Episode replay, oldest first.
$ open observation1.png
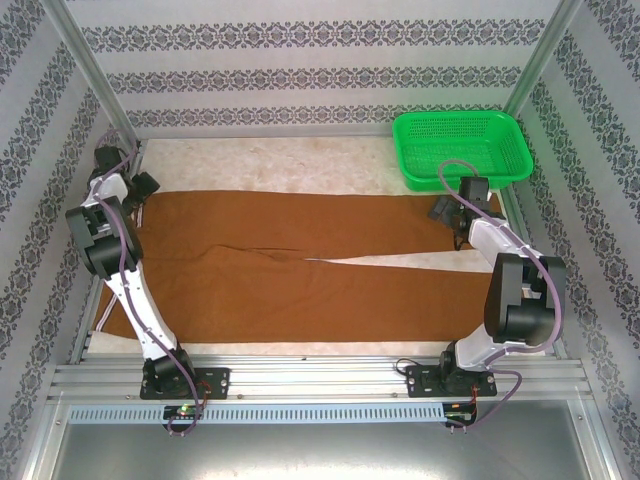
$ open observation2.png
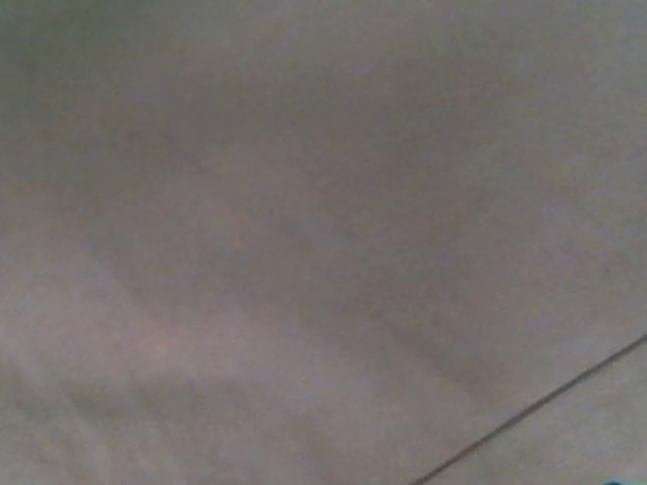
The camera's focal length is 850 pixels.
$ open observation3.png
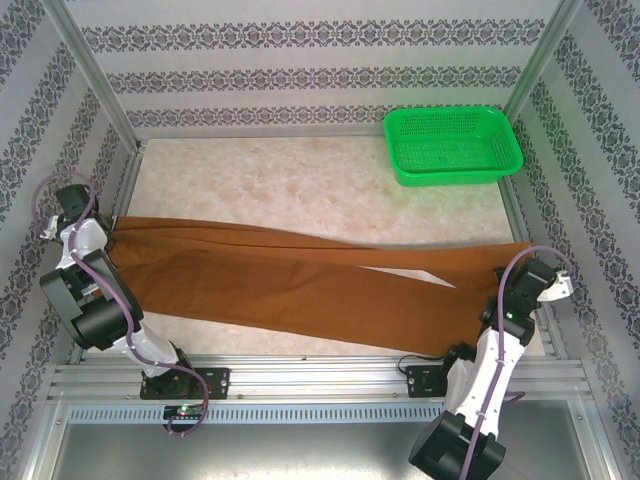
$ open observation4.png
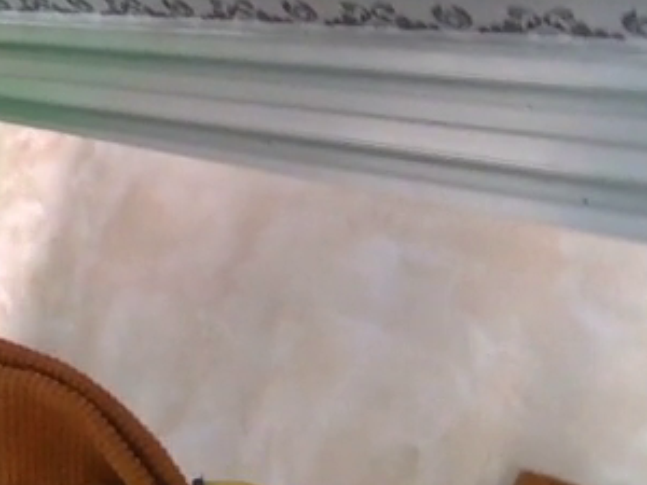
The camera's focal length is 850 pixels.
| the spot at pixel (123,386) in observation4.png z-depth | 26.1 centimetres |
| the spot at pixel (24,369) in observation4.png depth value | 8.4 centimetres |
